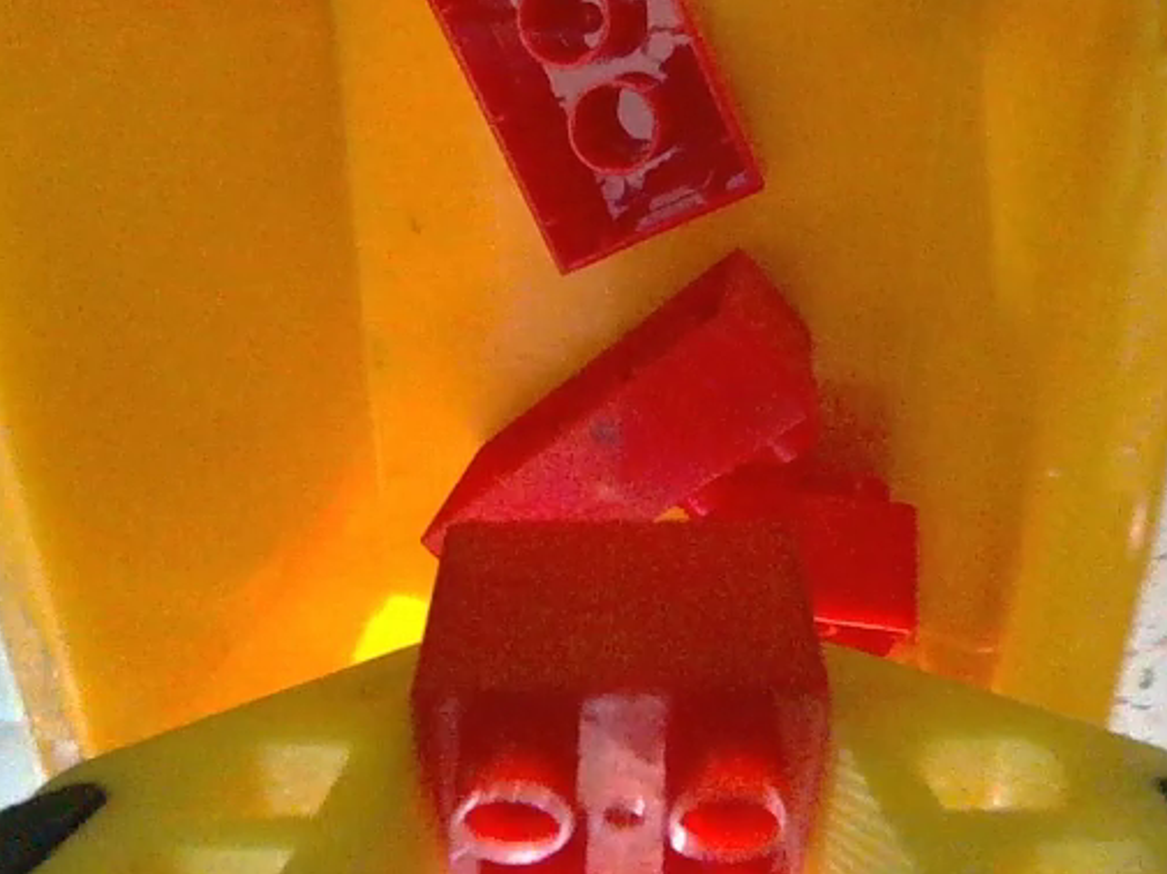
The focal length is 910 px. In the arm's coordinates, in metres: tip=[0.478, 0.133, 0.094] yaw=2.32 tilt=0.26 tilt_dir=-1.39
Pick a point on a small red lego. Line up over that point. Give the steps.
Small red lego: pixel (705, 389)
Going straight down, the gripper lands at: (622, 687)
Gap right in the picture: about 0.003 m
Gap up in the picture: about 0.016 m
Picture right, in the arm's axes = (cos(yaw), sin(yaw)) = (cos(2.32), sin(2.32)) = (-0.681, 0.732)
Picture up, in the arm's axes = (-sin(yaw), cos(yaw)) = (-0.732, -0.681)
Move = gap right * picture right + gap up * picture up = 0.003 * (-0.681, 0.732) + 0.016 * (-0.732, -0.681) = (-0.014, -0.009) m
Goal = tip + move = (0.478, 0.133) + (-0.014, -0.009) = (0.464, 0.124) m
Distance to move = sqrt((-0.014)^2 + (-0.009)^2) = 0.017 m
Already lined up (within 0.02 m)? 0.017 < 0.02, so yes
